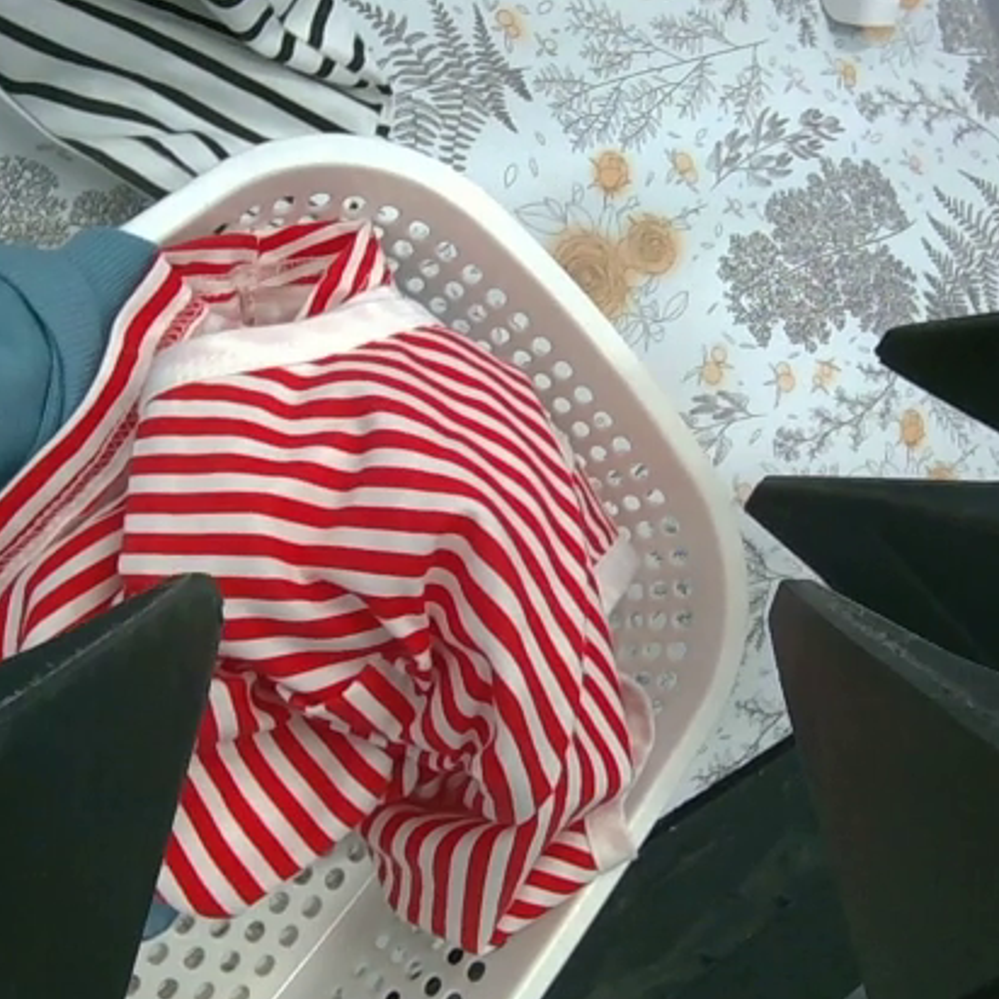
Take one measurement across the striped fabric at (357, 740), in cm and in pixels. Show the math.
Real span ≈ 19.0 cm
Endpoints: (37, 462), (550, 907)
Apparent span = √((550 - 37)² + (907 - 462)²) = 679 px
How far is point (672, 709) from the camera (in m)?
0.33
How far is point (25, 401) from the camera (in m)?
0.23
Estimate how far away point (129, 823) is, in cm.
11.6
